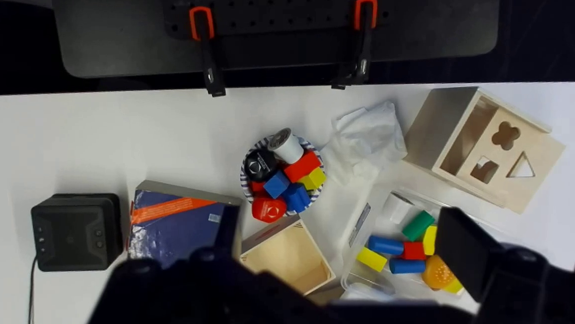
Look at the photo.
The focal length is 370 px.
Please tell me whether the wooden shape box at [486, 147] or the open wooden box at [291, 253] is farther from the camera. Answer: I think the open wooden box.
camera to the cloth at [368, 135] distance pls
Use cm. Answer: The depth is 62.9 cm.
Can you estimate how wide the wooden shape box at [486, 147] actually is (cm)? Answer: My estimate is 13.9 cm.
